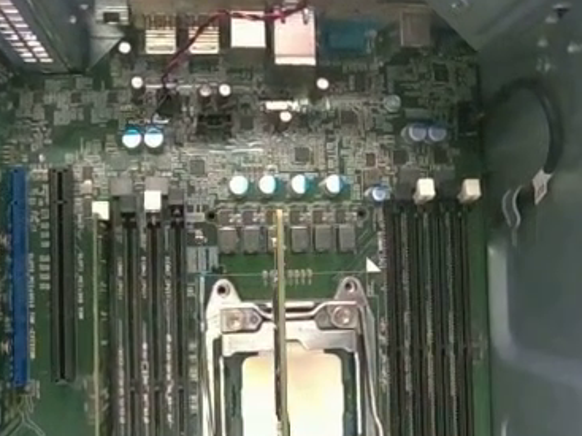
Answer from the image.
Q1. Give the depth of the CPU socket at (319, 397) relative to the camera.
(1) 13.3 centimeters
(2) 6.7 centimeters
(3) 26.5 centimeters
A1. (3) 26.5 centimeters

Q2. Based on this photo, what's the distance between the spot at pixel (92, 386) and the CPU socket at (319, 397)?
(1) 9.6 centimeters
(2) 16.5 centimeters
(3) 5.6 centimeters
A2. (1) 9.6 centimeters

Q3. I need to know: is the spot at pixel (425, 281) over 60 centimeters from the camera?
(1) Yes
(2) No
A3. (2) No

